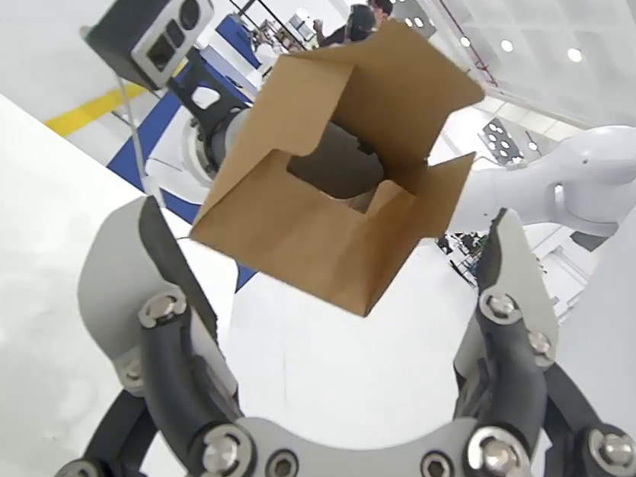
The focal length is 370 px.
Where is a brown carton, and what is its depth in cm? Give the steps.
Location: (390, 89)
Opposite edges: (252, 108), (452, 210)
Apparent size = sqrt((452 - 252)**2 + (210 - 108)**2) = 225 px
True size ~ 8.3 cm
Distance from the camera = focal length * true size / apparent size = 370 * 8.3 / 225 = 13.6 cm
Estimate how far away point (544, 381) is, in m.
0.08
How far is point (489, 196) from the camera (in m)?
0.51
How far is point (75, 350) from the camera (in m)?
0.34
